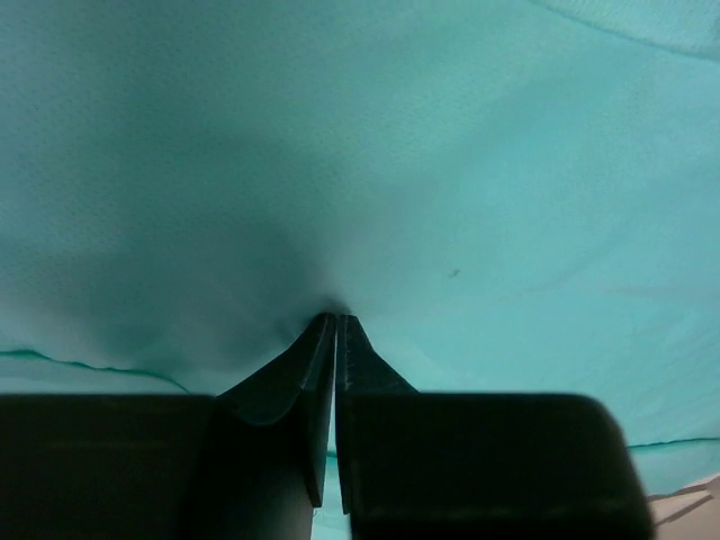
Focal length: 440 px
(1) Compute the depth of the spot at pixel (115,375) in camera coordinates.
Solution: 14.5 cm
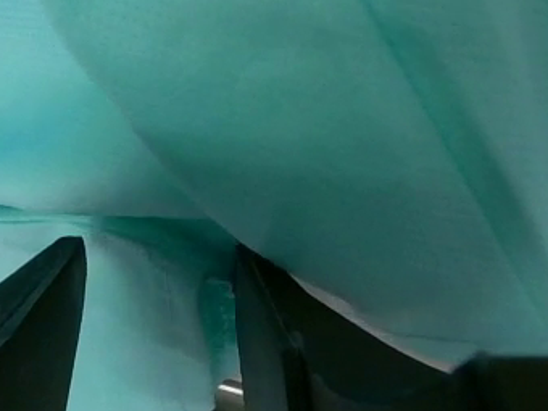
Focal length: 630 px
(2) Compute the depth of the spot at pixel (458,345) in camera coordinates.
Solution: 15.3 cm
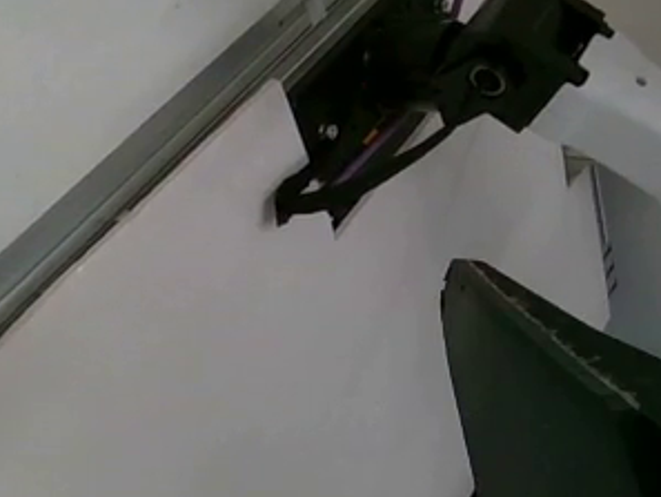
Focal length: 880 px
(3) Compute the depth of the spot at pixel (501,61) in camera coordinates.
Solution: 52.2 cm
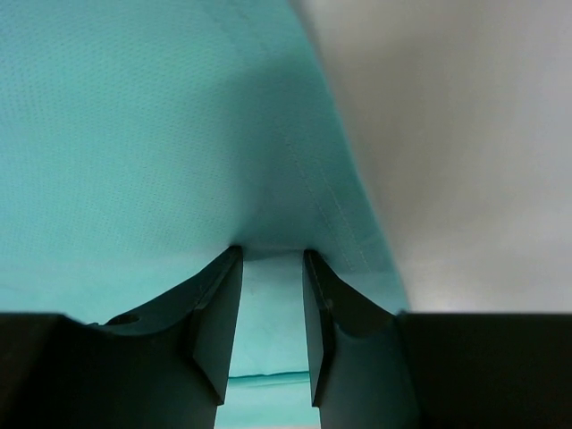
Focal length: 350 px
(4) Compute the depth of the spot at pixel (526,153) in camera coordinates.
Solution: 10.7 cm
